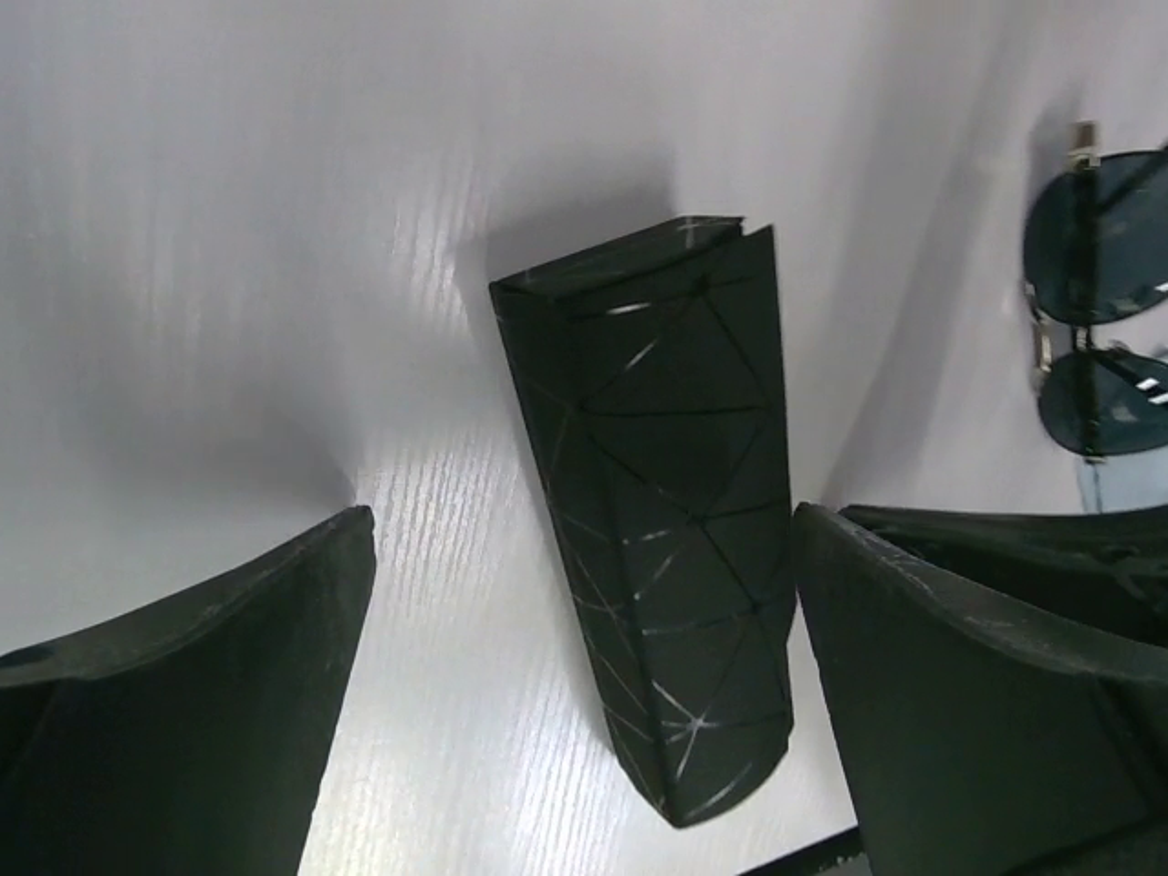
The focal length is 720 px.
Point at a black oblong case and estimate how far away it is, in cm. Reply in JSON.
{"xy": [665, 528], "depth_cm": 16.2}
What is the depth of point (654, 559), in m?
0.16
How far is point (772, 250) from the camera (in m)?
0.15
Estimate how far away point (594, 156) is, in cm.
15.7
